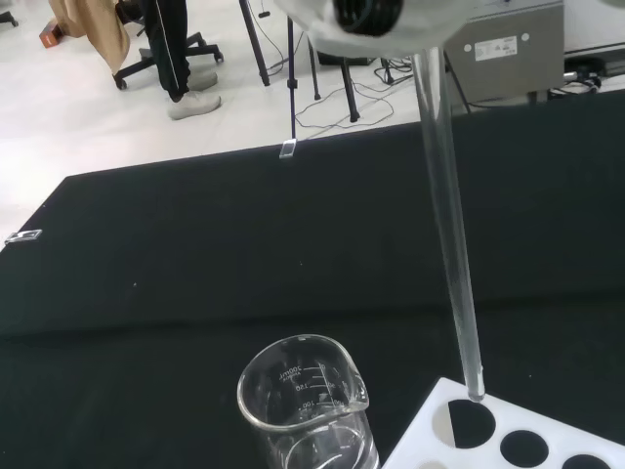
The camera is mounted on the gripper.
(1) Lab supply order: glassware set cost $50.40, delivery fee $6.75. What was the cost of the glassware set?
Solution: $50.40
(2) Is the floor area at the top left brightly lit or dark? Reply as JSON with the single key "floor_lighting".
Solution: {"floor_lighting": "bright"}
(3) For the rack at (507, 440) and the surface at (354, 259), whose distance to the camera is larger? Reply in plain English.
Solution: Looking at the rack at (507, 440) and the surface at (354, 259), the one further back is the surface at (354, 259).
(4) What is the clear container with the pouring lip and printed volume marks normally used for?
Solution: It is normally used for holding, mixing and roughly measuring liquids.
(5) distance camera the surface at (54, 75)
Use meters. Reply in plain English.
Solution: The depth at the surface at (54, 75) is 4.07 meters.
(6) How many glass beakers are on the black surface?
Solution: There is one glass beaker.
